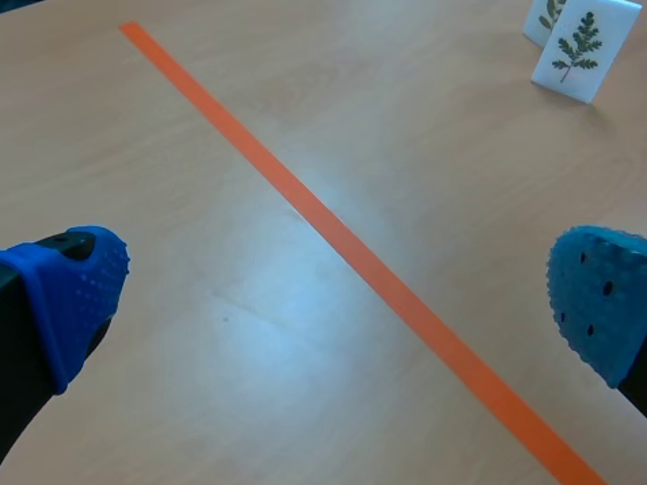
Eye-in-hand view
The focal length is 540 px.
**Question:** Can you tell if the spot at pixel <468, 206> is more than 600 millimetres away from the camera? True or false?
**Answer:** false

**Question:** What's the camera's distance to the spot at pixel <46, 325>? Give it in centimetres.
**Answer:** 8.6 centimetres

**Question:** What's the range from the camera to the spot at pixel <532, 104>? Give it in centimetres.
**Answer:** 47.1 centimetres

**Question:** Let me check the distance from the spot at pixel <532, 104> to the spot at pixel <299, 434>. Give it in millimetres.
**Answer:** 348 millimetres

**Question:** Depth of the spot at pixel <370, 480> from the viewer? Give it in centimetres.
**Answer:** 28.2 centimetres

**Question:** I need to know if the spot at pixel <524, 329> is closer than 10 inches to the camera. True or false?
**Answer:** false

